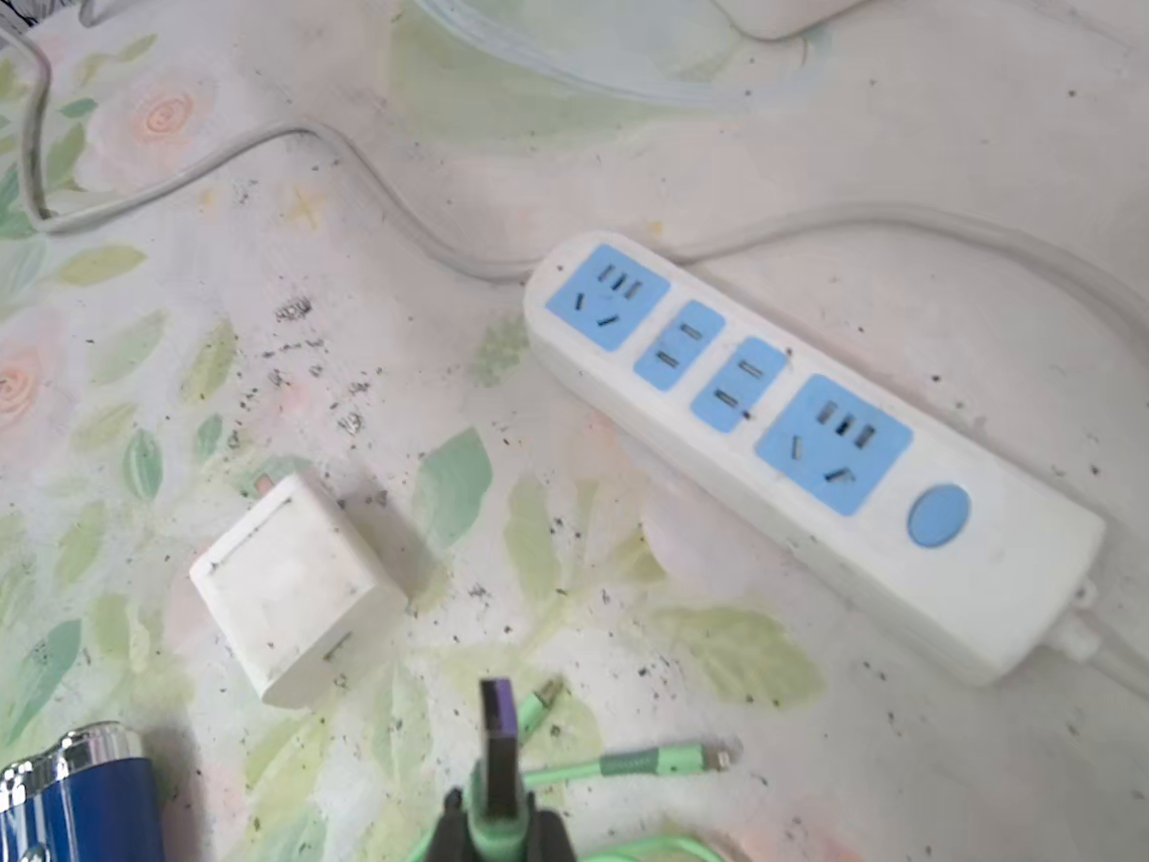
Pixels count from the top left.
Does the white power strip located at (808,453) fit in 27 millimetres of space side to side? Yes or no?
No
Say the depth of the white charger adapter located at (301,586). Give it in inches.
Depth: 9.2 inches.
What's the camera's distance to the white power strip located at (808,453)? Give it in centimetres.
About 21.0 centimetres.
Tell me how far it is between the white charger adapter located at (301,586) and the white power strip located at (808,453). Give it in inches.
approx 6.8 inches
